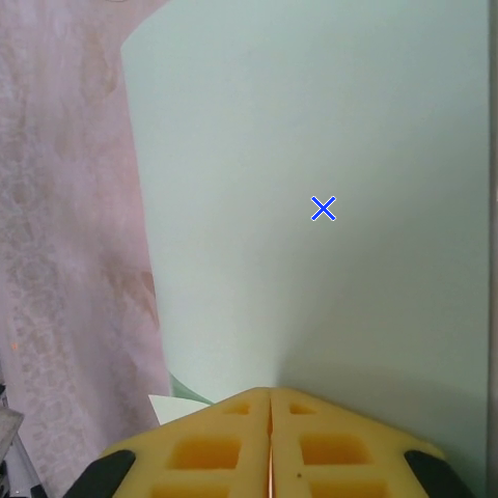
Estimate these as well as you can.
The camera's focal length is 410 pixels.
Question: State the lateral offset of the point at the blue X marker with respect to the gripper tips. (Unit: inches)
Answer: right 0.4

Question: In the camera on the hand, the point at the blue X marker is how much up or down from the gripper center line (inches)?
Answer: up 1.8

